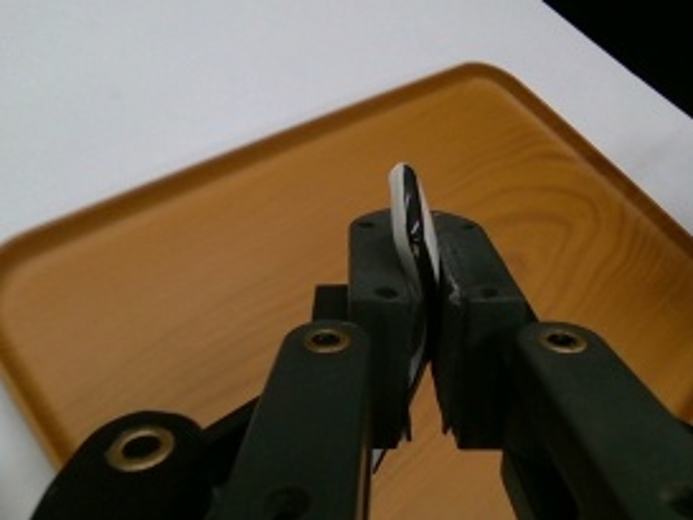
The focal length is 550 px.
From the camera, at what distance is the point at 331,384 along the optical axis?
68 millimetres

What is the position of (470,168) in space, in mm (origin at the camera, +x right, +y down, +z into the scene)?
(83, -61, 362)

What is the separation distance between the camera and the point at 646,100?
48.9cm

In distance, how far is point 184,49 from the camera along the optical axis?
357 mm

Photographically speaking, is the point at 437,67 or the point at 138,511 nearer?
the point at 138,511

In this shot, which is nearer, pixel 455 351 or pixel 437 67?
pixel 455 351

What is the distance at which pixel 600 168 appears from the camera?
0.397 m

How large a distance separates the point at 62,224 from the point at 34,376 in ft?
0.228

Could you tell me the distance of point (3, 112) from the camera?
0.294m

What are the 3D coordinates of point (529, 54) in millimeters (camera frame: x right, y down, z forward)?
(161, -180, 473)

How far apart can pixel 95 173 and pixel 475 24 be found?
34.6 centimetres

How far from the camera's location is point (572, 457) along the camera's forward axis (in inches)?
2.30

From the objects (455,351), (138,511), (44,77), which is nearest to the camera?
(138,511)

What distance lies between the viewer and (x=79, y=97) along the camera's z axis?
313 millimetres

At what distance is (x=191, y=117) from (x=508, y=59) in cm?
27.7

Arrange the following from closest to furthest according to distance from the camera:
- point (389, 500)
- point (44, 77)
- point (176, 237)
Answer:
point (389, 500), point (176, 237), point (44, 77)

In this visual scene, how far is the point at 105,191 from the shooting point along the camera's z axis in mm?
284

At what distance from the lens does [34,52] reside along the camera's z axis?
1.056ft

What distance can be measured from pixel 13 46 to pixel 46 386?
0.685 ft

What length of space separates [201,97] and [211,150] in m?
0.043

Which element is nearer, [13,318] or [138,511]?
[138,511]

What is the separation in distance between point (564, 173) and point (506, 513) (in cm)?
24.4

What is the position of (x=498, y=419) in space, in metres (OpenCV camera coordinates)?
(0.024, 0.025, 0.086)
